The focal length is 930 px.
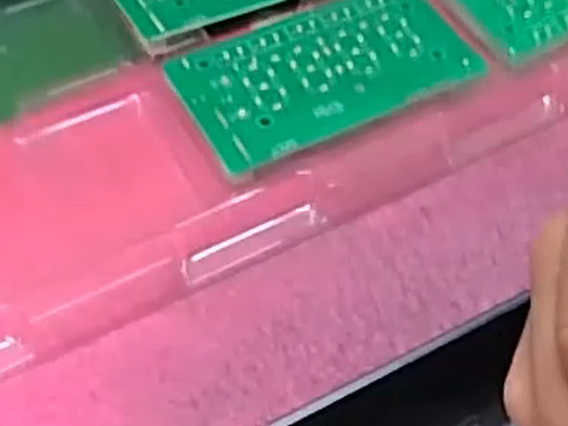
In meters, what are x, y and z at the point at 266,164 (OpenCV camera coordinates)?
(-0.006, -0.016, 0.314)

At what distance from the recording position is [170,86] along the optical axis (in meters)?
0.33

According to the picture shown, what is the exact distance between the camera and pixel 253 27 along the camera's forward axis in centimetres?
35.4

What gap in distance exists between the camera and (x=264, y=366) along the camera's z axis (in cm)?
28.1

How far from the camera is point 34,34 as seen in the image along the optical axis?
372 millimetres

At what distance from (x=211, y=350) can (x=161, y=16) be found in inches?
5.36

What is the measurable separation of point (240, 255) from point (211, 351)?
0.03 meters

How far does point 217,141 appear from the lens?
1.045 feet

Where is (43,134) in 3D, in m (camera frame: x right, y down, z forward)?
(-0.084, -0.028, 0.331)

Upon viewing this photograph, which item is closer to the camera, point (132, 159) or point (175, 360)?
point (175, 360)

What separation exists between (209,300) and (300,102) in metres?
0.08

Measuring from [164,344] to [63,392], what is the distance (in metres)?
0.03

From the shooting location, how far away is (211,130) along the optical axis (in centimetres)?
32.1

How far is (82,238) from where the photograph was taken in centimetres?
30.4

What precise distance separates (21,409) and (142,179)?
0.278 ft

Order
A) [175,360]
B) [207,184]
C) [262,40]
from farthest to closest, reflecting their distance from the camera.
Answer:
[262,40] > [207,184] > [175,360]

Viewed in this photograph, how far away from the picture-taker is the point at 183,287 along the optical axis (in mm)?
294

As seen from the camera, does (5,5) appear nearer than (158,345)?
No

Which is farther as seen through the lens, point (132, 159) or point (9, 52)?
point (9, 52)

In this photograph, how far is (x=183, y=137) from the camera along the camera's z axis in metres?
0.32

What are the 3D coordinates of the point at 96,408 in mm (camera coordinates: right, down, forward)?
(-54, 56, 274)

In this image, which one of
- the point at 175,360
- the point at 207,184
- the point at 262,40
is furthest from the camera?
the point at 262,40

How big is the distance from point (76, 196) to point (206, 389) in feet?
0.27
